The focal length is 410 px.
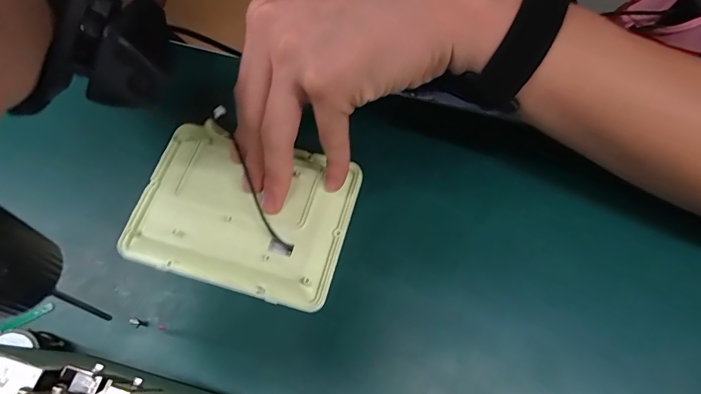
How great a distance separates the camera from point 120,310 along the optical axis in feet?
0.832

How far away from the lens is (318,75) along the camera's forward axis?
0.641 ft

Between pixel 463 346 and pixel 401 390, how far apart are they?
4.5cm

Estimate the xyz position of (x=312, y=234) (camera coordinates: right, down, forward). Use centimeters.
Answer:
(-2.3, 2.3, 25.3)

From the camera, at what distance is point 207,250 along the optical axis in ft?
0.828

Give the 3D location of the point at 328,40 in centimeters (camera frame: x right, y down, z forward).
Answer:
(-1.0, -7.4, 19.3)

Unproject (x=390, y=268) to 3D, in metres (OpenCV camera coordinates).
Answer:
(0.026, 0.048, 0.276)

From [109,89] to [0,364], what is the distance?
4.79 inches

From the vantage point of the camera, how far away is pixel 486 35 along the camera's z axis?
7.60 inches

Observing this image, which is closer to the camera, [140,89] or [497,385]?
[140,89]

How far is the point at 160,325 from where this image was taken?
252mm

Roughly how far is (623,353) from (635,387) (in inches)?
0.70

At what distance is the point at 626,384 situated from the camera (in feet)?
0.759

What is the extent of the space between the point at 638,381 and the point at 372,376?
14.9 cm

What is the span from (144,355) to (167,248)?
6.3 centimetres

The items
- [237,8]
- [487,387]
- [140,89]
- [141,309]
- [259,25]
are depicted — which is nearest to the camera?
[140,89]

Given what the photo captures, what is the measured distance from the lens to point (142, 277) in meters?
0.265

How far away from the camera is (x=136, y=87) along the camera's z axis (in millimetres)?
179

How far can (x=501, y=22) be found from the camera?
19.2 cm

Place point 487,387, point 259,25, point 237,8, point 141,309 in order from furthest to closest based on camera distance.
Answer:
point 237,8 → point 141,309 → point 487,387 → point 259,25

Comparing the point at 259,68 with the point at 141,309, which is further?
the point at 141,309

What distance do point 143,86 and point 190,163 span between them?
10.2 cm

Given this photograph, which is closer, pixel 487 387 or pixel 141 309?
pixel 487 387
